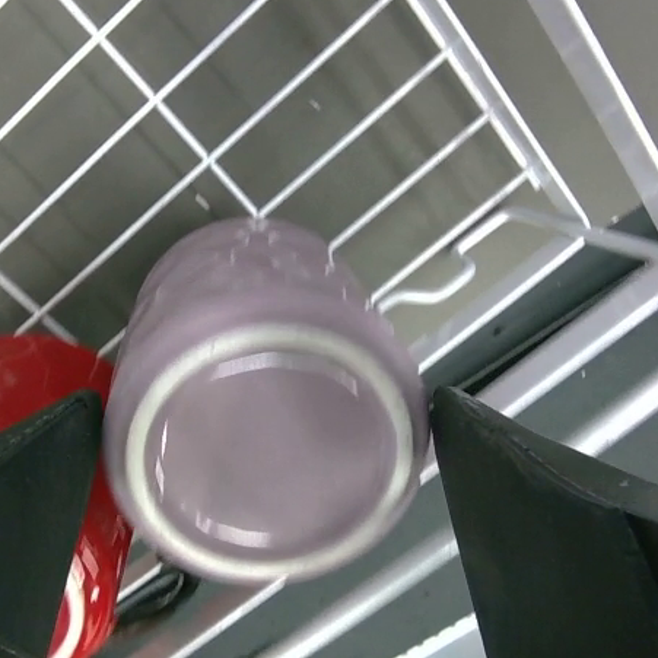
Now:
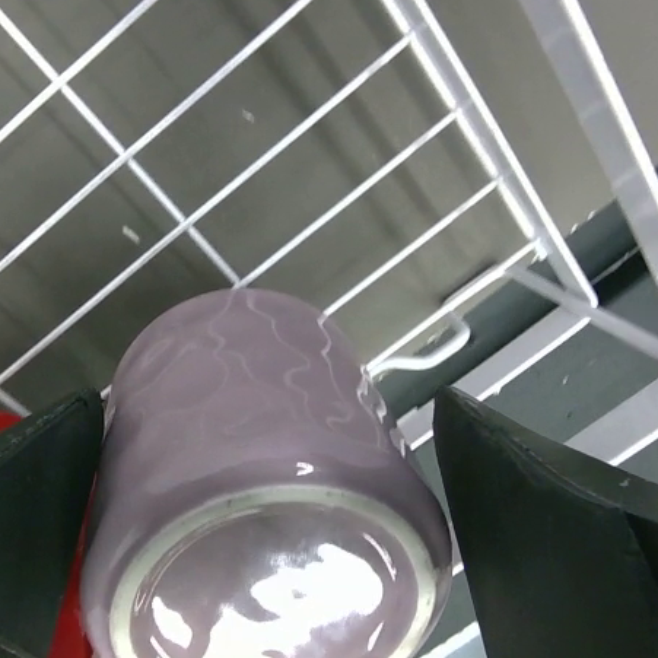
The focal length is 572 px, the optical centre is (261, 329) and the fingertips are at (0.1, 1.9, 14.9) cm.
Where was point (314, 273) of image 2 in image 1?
[324, 204]
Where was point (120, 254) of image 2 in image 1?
[145, 195]
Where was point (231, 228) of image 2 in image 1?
[250, 161]
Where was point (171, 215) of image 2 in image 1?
[195, 152]
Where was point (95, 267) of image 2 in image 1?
[122, 208]
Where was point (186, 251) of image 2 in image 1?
[208, 188]
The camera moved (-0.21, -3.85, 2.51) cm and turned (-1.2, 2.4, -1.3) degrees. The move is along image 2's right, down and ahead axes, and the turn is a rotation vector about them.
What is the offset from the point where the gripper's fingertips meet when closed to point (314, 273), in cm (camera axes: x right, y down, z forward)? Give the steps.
Same point in image 1: (324, 204)
Lens distortion: small
With the camera's turn undone = (324, 204) rotated by (1.2, -2.4, 1.3) degrees = (303, 193)
Parallax in y = 193 - 273 = -80 px
Pixels from centre = 193 - 329 = -136 px
Depth = (focal length * move down - pixels from centre * move ahead) / parallax = (572 * (-3.85) - (-136) * 2.51) / (-80) = (-2202.2 - (-341.36)) / (-80) = -1860.84 / (-80) = 23.3 cm
Right of the camera = (x - centre x) * depth / focal length = (314 - 261) * 23.3 / 572 = 2.2 cm
Down from the camera = (y - centre y) * depth / focal length = (273 - 329) * 23.3 / 572 = -2.3 cm
Offset = (right, down, depth) - fingertips = (2.2, -2.3, 23.3) - (0.1, 1.9, 14.9) = (2.1, -4.2, 8.4) cm
Would the fingertips close on that exact spot? no
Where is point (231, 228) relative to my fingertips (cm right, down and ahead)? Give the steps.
Same point in image 1: (250, 161)
Lens distortion: small
With the camera's turn undone = (250, 161) rotated by (1.2, -2.4, 1.3) degrees = (230, 147)
Parallax in y = 147 - 228 = -81 px
Pixels from centre = 147 - 329 = -182 px
Depth = (focal length * move down - pixels from centre * move ahead) / parallax = (572 * (-3.85) - (-182) * 2.51) / (-81) = (-2202.2 - (-456.82)) / (-81) = -1745.38 / (-81) = 21.5 cm
Right of the camera = (x - centre x) * depth / focal length = (231 - 261) * 21.5 / 572 = -1.1 cm
Down from the camera = (y - centre y) * depth / focal length = (228 - 329) * 21.5 / 572 = -3.8 cm
Offset = (right, down, depth) - fingertips = (-1.1, -3.8, 21.5) - (0.1, 1.9, 14.9) = (-1.2, -5.7, 6.6) cm
Would the fingertips close on that exact spot? no
